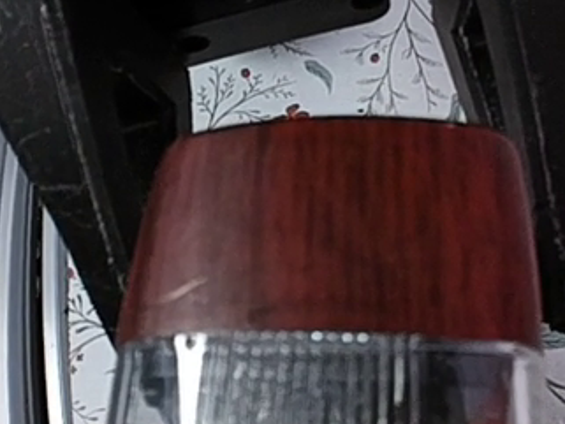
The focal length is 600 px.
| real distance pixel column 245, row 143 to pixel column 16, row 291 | 29 centimeters |
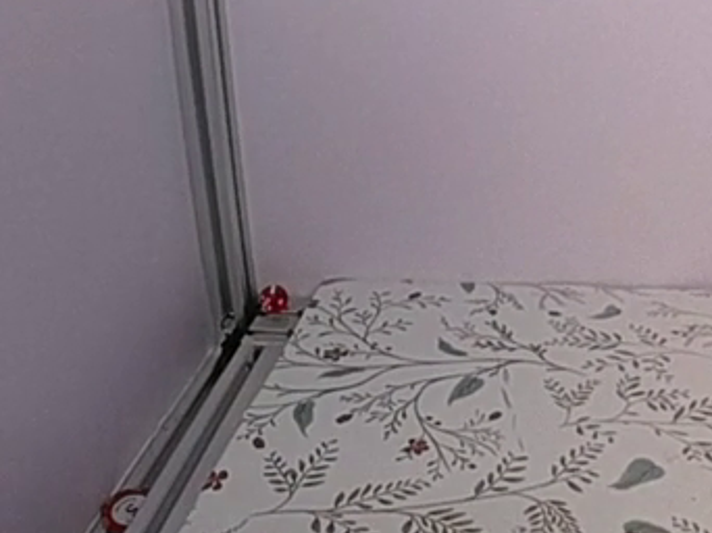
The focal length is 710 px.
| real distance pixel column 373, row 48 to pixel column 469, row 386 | 24 centimeters |
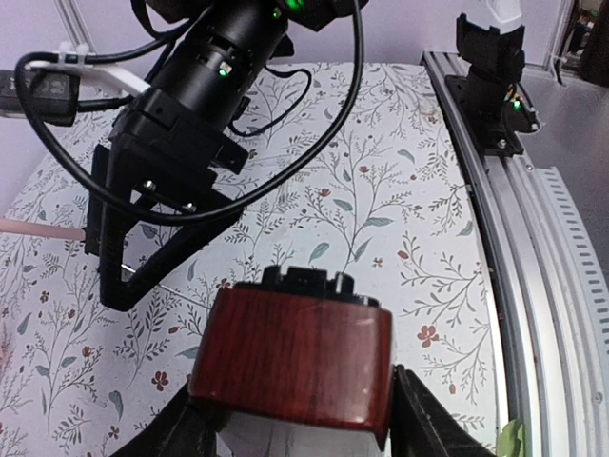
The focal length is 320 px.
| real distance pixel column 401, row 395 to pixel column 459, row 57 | 65 centimeters |
